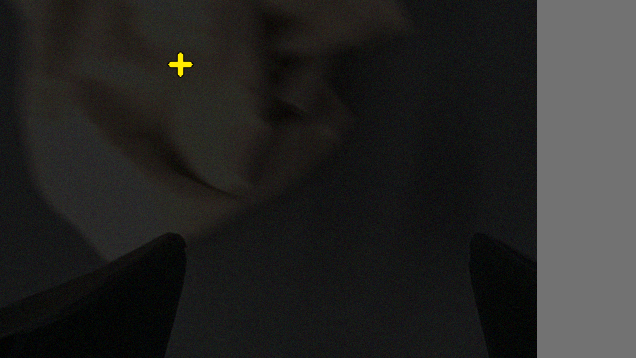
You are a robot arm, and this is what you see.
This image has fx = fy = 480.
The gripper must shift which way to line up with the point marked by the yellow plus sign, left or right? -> left
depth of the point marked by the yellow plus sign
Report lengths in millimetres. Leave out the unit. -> 219
